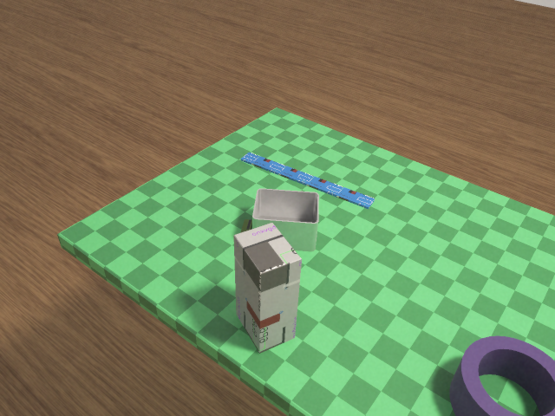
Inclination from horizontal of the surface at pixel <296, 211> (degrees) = 90
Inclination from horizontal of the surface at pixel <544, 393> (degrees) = 90
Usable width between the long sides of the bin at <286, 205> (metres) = 0.067
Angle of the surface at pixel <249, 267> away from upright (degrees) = 0
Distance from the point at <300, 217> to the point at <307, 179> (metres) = 0.102
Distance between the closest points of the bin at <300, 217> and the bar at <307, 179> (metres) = 0.072
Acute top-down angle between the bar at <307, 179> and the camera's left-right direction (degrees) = 32
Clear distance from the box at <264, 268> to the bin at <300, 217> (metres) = 0.097
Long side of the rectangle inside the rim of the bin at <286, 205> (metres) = 0.087
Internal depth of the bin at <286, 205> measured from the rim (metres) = 0.051
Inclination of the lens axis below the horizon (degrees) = 39
